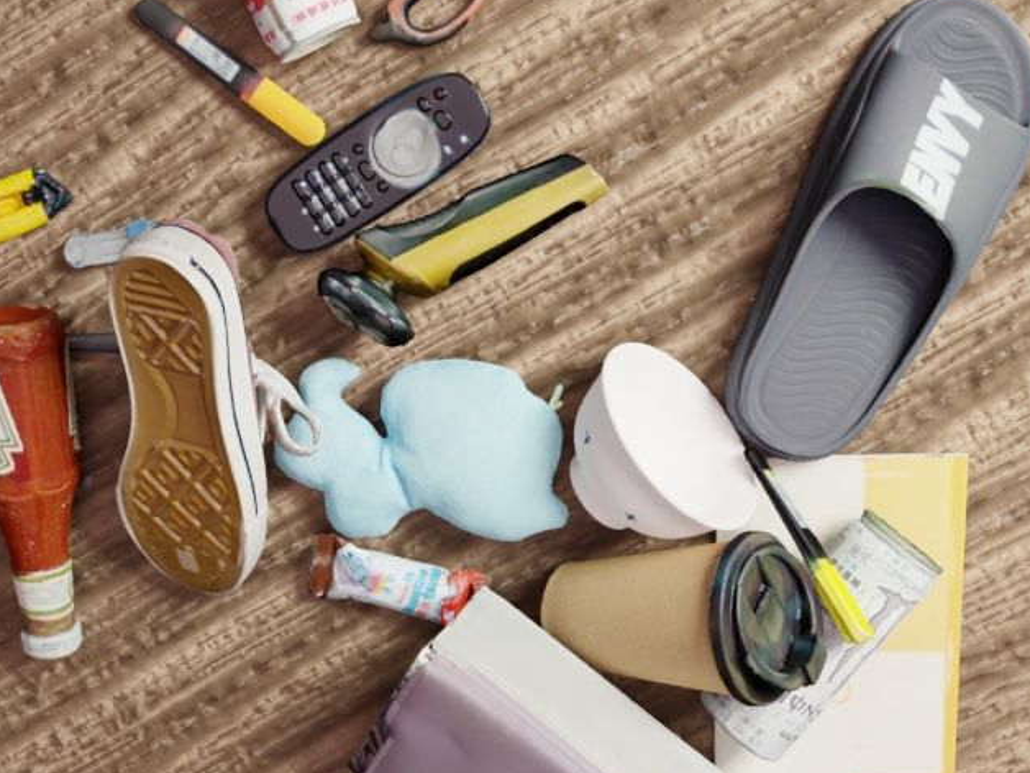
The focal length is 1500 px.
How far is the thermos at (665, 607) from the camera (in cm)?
82.5
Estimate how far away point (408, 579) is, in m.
0.868
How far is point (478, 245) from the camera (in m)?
0.798
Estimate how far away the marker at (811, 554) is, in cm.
82.3
